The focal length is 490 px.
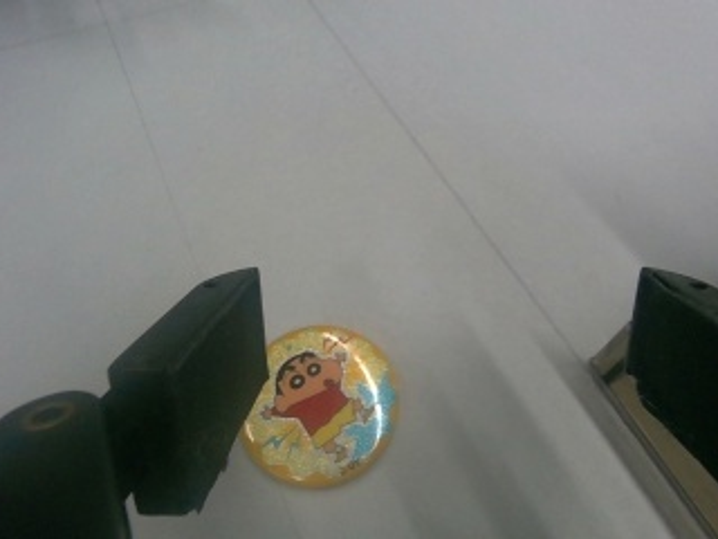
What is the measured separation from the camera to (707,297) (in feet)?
0.255

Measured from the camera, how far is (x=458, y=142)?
189mm

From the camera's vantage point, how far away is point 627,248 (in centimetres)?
16.0

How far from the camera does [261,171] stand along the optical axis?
0.608 feet

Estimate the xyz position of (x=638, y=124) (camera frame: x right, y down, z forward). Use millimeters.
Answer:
(115, -60, 191)

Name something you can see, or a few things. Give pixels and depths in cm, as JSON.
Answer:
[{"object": "round cartoon badge", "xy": [317, 405], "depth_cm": 13.2}]

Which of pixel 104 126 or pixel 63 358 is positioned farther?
pixel 104 126

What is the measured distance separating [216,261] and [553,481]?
0.398 ft

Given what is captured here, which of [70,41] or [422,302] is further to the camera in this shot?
[70,41]

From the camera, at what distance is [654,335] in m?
0.085

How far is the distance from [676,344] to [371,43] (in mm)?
193

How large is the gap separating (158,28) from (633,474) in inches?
10.26

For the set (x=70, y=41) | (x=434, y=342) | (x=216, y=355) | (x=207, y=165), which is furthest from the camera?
(x=70, y=41)

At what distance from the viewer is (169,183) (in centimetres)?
18.4

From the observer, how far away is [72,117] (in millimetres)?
204

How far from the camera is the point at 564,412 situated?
133mm

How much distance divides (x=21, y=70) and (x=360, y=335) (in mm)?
193

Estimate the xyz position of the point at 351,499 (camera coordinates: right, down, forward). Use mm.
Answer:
(-2, 59, 125)
